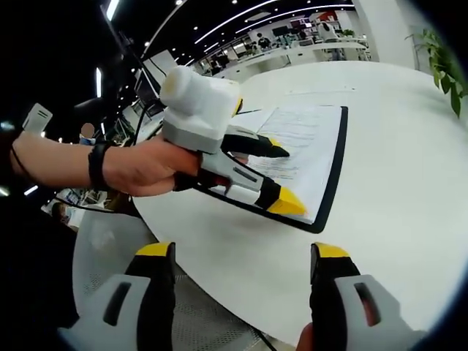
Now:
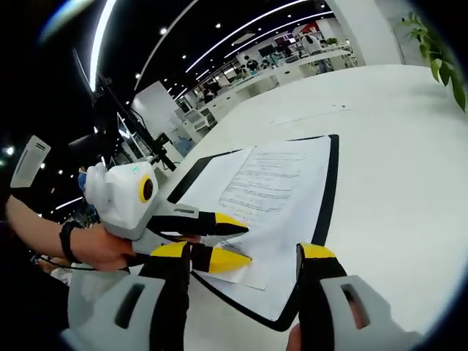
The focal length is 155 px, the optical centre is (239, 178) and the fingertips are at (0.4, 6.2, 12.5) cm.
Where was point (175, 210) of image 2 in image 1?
[237, 131]
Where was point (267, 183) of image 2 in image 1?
[291, 131]
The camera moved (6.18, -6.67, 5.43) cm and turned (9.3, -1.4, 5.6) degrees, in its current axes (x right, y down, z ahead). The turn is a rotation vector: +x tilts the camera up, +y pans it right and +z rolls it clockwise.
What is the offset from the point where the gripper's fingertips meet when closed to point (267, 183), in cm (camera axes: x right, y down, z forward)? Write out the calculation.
Same point in image 1: (291, 131)
Lens distortion: too large to triangulate
Depth by eye ≈ 25.8 cm
Right of the camera = (x − centre x) × depth / focal length = (267 − 239) × 25.8 / 155 = 4.7 cm
Down from the camera = (y − centre y) × depth / focal length = (183 − 178) × 25.8 / 155 = 0.8 cm
From the fingertips = (right, down, depth) − fingertips = (4.7, 0.8, 25.8) − (0.4, 6.2, 12.5) = (4.3, -5.4, 13.3) cm
Would closing now pinch that exact spot? no
